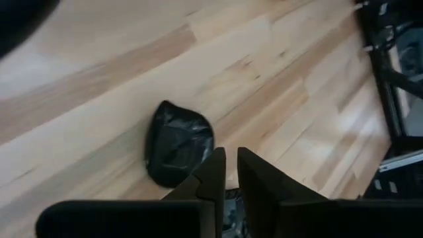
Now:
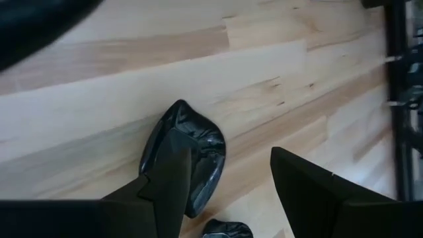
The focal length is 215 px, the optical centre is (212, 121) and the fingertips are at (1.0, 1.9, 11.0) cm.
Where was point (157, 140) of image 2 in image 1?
[153, 138]
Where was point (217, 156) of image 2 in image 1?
[204, 139]
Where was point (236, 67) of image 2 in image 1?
[207, 57]
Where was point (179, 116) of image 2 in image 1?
[166, 116]
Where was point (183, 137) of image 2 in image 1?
[174, 130]
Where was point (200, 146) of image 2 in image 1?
[191, 134]
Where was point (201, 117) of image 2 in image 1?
[185, 110]
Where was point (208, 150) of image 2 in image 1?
[196, 136]
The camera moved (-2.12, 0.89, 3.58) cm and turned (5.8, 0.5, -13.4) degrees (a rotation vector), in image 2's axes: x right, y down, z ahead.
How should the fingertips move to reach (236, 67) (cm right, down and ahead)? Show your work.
Match in image 1: (207, 57)
Lens distortion: small
With the camera's turn undone = (207, 57) rotated by (-5.8, -0.5, 13.4) degrees = (217, 80)
Disparity in x = 217 - 236 = -19 px
Pixels from centre = 217 - 212 = 5 px
Depth = (focal length * move right - pixels from centre * move ahead) / disparity = (215 * (-2.12) - 5 * 3.58) / (-19) = (-455.8 - 17.9) / (-19) = -473.7 / (-19) = 24.9 cm
Right of the camera = (x - centre x) * depth / focal length = (236 - 212) * 24.9 / 215 = 2.8 cm
Down from the camera = (y - centre y) * depth / focal length = (67 - 121) * 24.9 / 215 = -6.3 cm
Offset = (right, down, depth) - fingertips = (2.8, -6.3, 24.9) - (1.0, 1.9, 11.0) = (1.8, -8.2, 13.9) cm
Would closing now pinch that exact spot? no
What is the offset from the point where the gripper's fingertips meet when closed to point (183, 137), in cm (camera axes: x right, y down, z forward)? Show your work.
Match in image 1: (174, 130)
Lens distortion: small
With the camera's turn undone = (174, 130) rotated by (-5.8, -0.5, 13.4) degrees = (168, 142)
Disparity in x = 168 - 183 = -15 px
Pixels from centre = 168 - 212 = -44 px
Depth = (focal length * move right - pixels from centre * move ahead) / disparity = (215 * (-2.12) - (-44) * 3.58) / (-15) = (-455.8 - (-157.52)) / (-15) = -298.28 / (-15) = 19.9 cm
Right of the camera = (x - centre x) * depth / focal length = (183 - 212) * 19.9 / 215 = -2.7 cm
Down from the camera = (y - centre y) * depth / focal length = (137 - 121) * 19.9 / 215 = 1.5 cm
Offset = (right, down, depth) - fingertips = (-2.7, 1.5, 19.9) - (1.0, 1.9, 11.0) = (-3.7, -0.4, 8.9) cm
Would closing now pinch that exact spot? no
